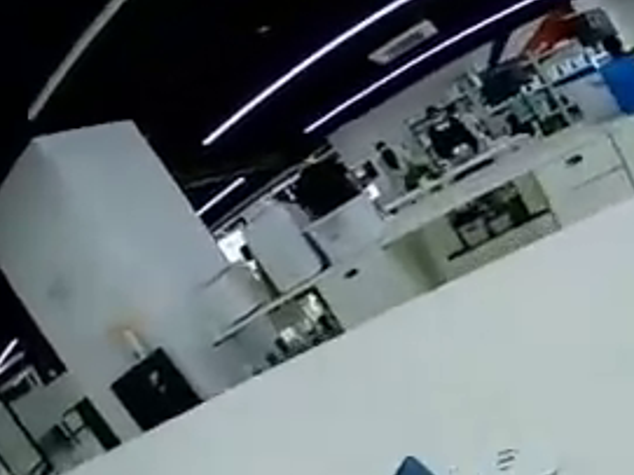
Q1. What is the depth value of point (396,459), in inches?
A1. Roughly 16.3 in

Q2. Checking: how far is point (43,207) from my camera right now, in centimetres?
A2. Roughly 277.7 cm

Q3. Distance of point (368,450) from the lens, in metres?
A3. Roughly 0.462 m

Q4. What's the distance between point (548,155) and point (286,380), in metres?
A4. Roughly 1.746 m

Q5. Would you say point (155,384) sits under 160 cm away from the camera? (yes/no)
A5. No

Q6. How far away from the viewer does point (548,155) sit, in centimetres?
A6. Roughly 208.6 cm

